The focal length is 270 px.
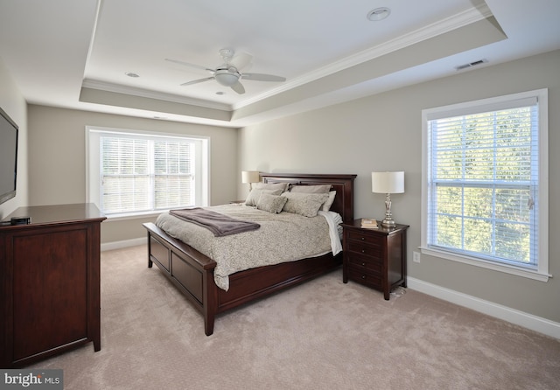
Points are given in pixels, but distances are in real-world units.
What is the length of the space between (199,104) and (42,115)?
7.72ft

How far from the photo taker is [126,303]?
2908 mm

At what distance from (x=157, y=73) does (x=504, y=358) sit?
4643 millimetres

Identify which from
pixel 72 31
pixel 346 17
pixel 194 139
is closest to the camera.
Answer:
pixel 72 31

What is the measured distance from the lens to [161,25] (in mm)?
2496

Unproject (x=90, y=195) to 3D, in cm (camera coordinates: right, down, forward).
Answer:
(-334, 1, 485)

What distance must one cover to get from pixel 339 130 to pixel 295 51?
145 centimetres

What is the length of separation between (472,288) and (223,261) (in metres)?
2.51

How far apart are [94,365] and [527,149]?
12.8 feet

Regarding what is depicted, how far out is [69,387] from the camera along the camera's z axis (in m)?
1.75

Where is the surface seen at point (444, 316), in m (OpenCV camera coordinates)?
(1.57, 1.17, 2.63)

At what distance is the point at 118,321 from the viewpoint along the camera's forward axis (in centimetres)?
256

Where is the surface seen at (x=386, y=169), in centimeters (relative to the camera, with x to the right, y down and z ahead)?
(136, -33, 351)

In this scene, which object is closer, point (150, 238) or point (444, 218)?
point (444, 218)

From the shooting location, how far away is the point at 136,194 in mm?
5367

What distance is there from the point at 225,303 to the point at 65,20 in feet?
8.13

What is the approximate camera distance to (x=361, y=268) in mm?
3262

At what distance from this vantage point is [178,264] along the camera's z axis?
117 inches

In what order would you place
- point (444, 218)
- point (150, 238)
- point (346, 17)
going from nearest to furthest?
1. point (346, 17)
2. point (444, 218)
3. point (150, 238)

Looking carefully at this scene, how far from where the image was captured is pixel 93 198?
488 cm

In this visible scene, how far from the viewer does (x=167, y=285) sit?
3357 mm

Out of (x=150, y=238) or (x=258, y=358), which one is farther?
(x=150, y=238)

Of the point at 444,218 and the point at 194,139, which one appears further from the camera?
the point at 194,139
